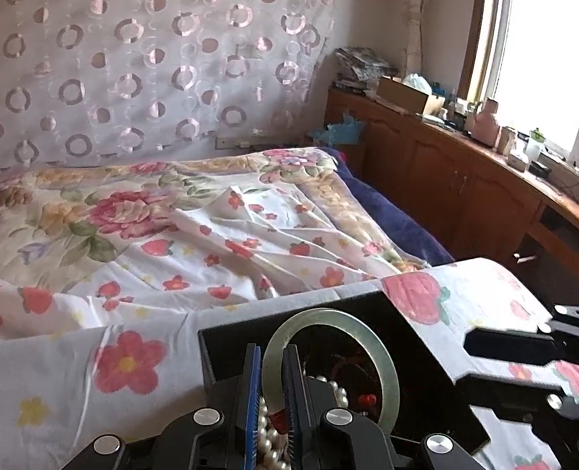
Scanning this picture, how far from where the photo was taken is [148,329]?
8.78 inches

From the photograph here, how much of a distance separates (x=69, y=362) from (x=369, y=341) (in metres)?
0.206

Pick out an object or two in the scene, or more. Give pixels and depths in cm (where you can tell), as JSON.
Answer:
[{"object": "cluttered wooden cabinet", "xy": [483, 169], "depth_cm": 119.0}, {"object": "black jewelry box", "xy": [426, 353], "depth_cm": 17.5}, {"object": "pale green jade bangle", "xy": [386, 379]}]

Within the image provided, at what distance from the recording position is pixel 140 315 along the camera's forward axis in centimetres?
52.1

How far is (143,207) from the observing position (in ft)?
2.870

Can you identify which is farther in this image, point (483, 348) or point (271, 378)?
point (483, 348)

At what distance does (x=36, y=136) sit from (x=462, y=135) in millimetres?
2268

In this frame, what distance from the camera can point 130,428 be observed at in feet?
0.511

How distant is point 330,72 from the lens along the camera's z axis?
1.955 meters

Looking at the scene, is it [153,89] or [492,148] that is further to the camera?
[153,89]

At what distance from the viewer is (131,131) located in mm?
1618

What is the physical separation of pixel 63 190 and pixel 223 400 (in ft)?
3.556

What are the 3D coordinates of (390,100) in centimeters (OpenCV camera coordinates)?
(56.2, -75.9, 163.9)

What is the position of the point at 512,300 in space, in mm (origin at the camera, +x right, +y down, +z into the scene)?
(276, 71, 324)

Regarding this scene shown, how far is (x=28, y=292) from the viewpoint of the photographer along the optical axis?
16.20 inches

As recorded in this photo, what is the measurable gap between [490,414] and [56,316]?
57.7 cm

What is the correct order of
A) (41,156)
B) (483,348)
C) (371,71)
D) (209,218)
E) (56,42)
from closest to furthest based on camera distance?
(483,348) < (209,218) < (56,42) < (41,156) < (371,71)

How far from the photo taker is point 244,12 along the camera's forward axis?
1.511m
